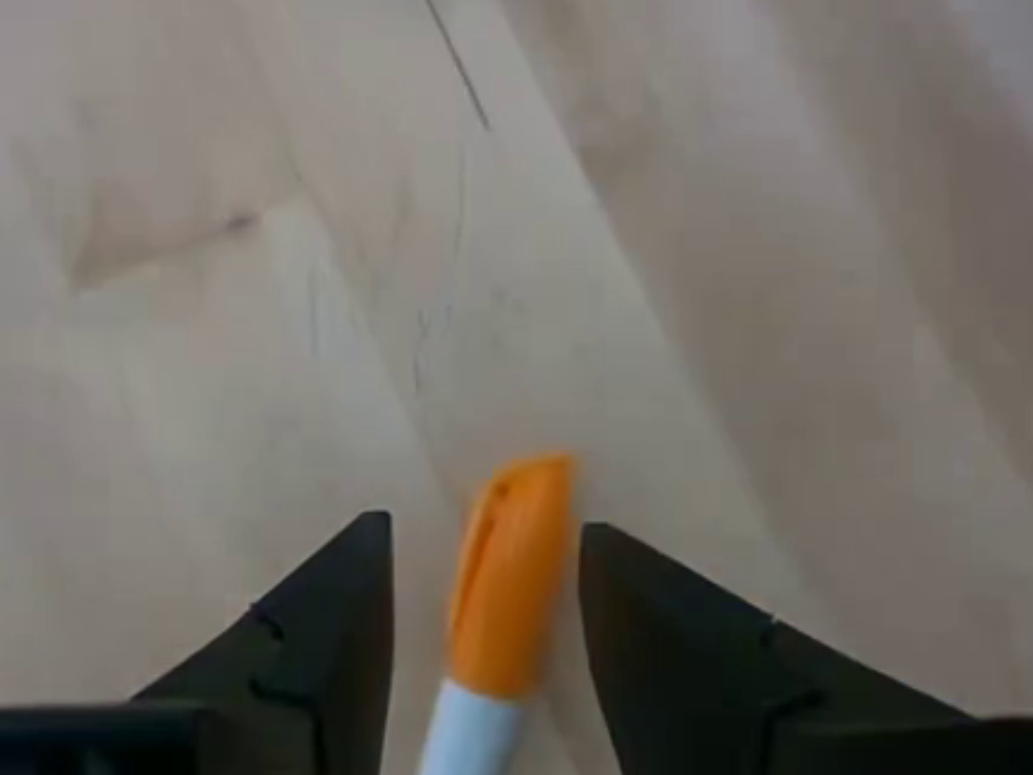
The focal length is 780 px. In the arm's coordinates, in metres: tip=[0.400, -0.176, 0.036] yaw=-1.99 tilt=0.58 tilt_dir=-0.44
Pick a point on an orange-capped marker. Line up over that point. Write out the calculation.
Orange-capped marker: at (493, 608)
Where the gripper would land: (487, 558)
Offset right in the image: about 0.001 m
Offset up in the image: about -0.007 m
Image right, in the arm's axes = (cos(yaw), sin(yaw)) = (cos(-1.99), sin(-1.99)) = (-0.407, -0.913)
Image up, in the arm's axes = (-sin(yaw), cos(yaw)) = (0.913, -0.407)
Move = offset right * image right + offset up * image up = 0.001 * (-0.407, -0.913) + (-0.007) * (0.913, -0.407) = (-0.007, 0.002) m
New position = tip + move = (0.400, -0.176) + (-0.007, 0.002) = (0.393, -0.174) m
Distance to move = sqrt((-0.007)^2 + 0.002^2) = 0.007 m
Lined up before moving (within 0.02 m)? 0.007 < 0.02, so yes
